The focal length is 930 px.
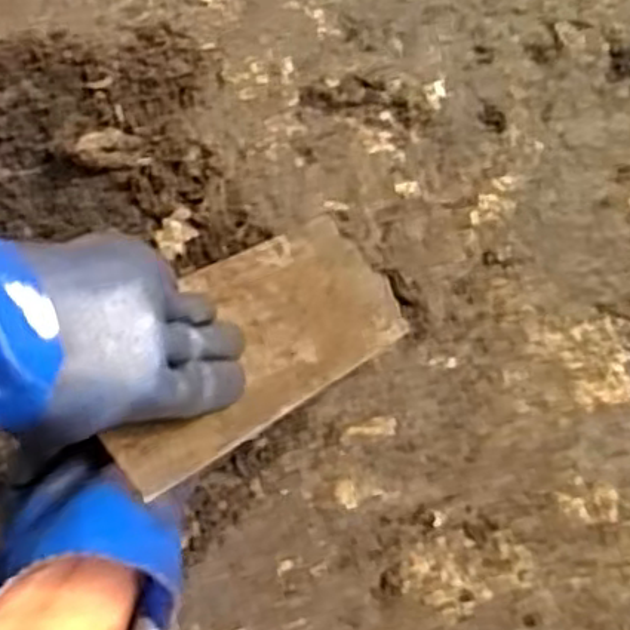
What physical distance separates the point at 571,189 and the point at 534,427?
17.8 centimetres

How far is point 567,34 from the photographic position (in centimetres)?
72.8

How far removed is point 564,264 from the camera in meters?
0.67

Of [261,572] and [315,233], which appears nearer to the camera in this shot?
[261,572]

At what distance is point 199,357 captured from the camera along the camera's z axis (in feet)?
1.53

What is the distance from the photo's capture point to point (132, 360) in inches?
16.25

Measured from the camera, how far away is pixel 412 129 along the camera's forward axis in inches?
27.27

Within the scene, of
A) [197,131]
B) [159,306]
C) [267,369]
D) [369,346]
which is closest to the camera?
[159,306]

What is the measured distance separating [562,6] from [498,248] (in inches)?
8.07

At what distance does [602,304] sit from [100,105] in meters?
0.38

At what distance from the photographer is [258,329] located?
551mm

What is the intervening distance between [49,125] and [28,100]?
0.03 m

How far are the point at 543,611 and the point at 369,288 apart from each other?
23.3cm

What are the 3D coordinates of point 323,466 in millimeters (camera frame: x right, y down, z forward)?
(5, 99, 608)

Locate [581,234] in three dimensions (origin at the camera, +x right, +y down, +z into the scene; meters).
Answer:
(0.184, -0.055, 0.678)

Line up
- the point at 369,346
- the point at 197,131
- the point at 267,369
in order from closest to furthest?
the point at 267,369 → the point at 369,346 → the point at 197,131

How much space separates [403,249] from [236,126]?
0.496 ft

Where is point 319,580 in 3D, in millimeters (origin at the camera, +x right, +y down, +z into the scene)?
(2, 168, 587)

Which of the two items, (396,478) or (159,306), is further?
(396,478)

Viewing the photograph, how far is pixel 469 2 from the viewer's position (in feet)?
2.39

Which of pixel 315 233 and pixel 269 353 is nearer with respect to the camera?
pixel 269 353

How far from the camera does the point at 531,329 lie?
65.1cm

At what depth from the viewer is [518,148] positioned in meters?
0.69
